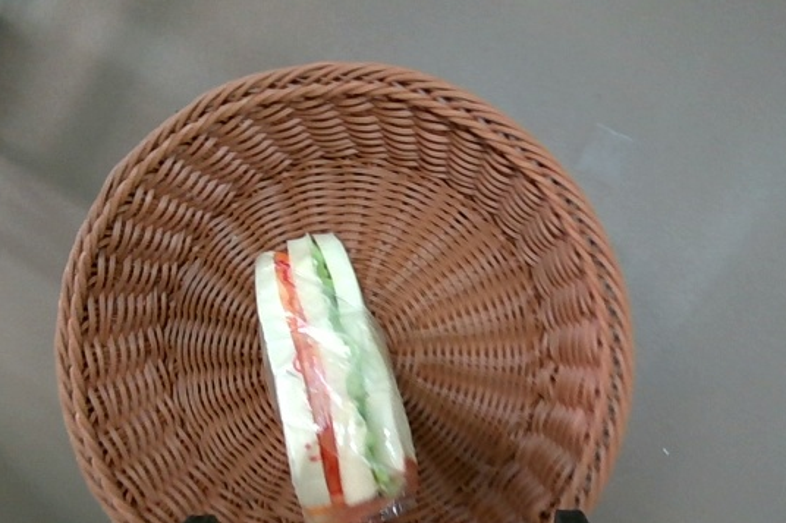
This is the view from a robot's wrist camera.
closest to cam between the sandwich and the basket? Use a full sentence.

Of the sandwich and the basket, the camera is closer to the sandwich.

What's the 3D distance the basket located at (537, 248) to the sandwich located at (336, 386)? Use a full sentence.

The vector from the basket to the sandwich has a length of 134 mm.

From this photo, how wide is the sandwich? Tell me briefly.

The sandwich is approximately 52 mm in width.

